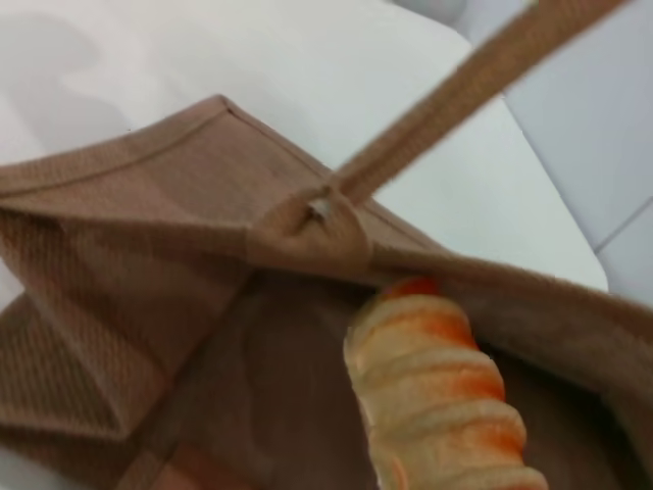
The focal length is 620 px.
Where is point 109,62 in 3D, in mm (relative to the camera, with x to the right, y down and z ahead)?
(-139, -114, 388)

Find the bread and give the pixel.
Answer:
[438,398]

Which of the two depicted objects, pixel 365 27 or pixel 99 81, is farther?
pixel 365 27

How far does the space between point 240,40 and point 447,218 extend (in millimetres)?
213

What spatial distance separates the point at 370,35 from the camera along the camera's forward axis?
610mm

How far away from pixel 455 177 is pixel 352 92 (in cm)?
11.0

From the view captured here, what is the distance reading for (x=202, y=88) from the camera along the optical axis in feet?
1.365

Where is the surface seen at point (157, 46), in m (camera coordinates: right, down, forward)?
(-0.120, -0.136, 0.424)

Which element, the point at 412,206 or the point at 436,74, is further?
the point at 436,74

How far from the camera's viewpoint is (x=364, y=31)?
0.611m

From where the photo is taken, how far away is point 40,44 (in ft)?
1.213

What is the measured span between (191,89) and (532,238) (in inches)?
11.09

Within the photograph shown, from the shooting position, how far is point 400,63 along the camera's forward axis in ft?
1.960

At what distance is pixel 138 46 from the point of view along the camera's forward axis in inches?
16.30

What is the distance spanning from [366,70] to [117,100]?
252 mm

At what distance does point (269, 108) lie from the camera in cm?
43.9

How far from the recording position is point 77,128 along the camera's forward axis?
0.337 m

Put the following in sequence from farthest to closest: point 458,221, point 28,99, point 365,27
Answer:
point 365,27
point 458,221
point 28,99
